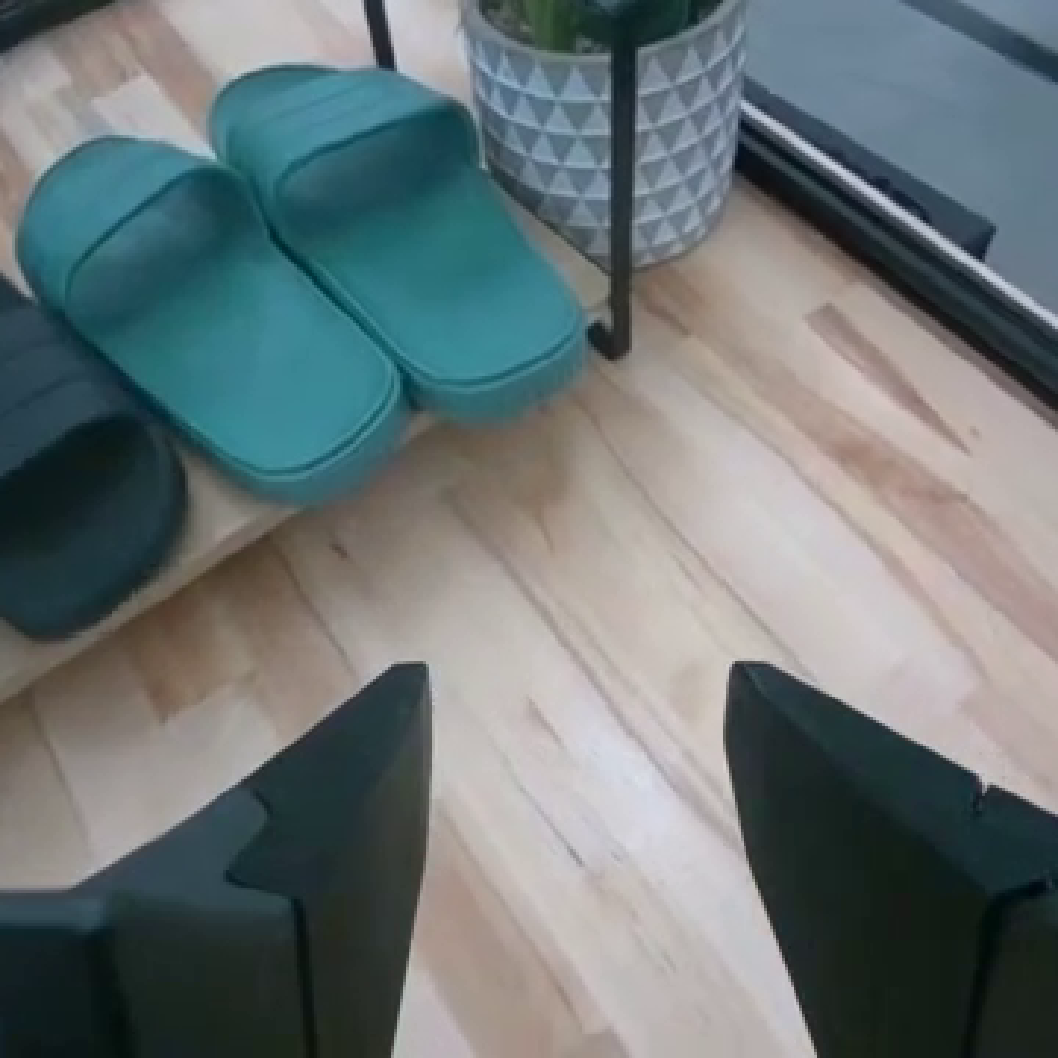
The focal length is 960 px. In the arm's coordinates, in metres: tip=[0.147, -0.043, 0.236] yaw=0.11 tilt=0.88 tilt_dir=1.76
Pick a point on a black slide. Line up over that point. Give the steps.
Black slide: at (33, 465)
Spot straight below the gripper: (588, 953)
Error right in the picture ~ -0.205 m
Error up in the picture ~ 0.167 m
Picture right, in the arm's axes = (cos(yaw), sin(yaw)) = (cos(0.11), sin(0.11)) = (0.994, 0.110)
Picture up, in the arm's axes = (-sin(yaw), cos(yaw)) = (-0.110, 0.994)
Move = error right * picture right + error up * picture up = -0.205 * (0.994, 0.110) + 0.167 * (-0.110, 0.994) = (-0.222, 0.143) m
New position = tip + move = (0.147, -0.043) + (-0.222, 0.143) = (-0.075, 0.100) m
Length of the move = sqrt((-0.222)**2 + 0.143**2) = 0.264 m
Lined up to begin with (within 0.02 m)? 0.264 >= 0.02, so no
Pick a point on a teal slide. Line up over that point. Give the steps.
Teal slide: at (354, 148)
Spot straight below the gripper: (588, 953)
Error right in the picture ~ -0.088 m
Error up in the picture ~ 0.317 m
Picture right, in the arm's axes = (cos(yaw), sin(yaw)) = (cos(0.11), sin(0.11)) = (0.994, 0.110)
Picture up, in the arm's axes = (-sin(yaw), cos(yaw)) = (-0.110, 0.994)
Move = error right * picture right + error up * picture up = -0.088 * (0.994, 0.110) + 0.317 * (-0.110, 0.994) = (-0.122, 0.305) m
New position = tip + move = (0.147, -0.043) + (-0.122, 0.305) = (0.025, 0.262) m
Length of the move = sqrt((-0.122)**2 + 0.305**2) = 0.328 m
Lined up to begin with (within 0.02 m)? 0.328 >= 0.02, so no
